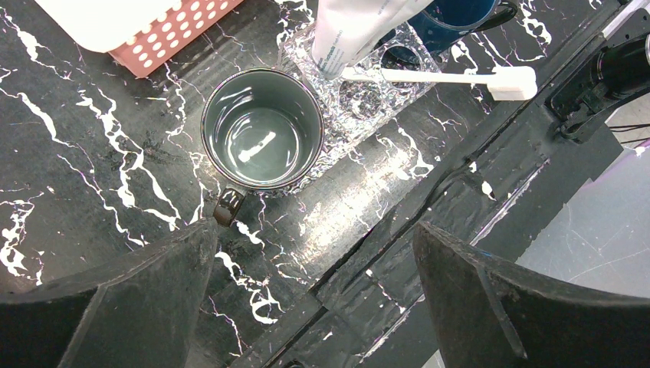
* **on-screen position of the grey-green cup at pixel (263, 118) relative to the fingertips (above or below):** above
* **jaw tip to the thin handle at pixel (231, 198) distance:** 118mm
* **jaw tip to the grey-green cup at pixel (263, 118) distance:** 200mm
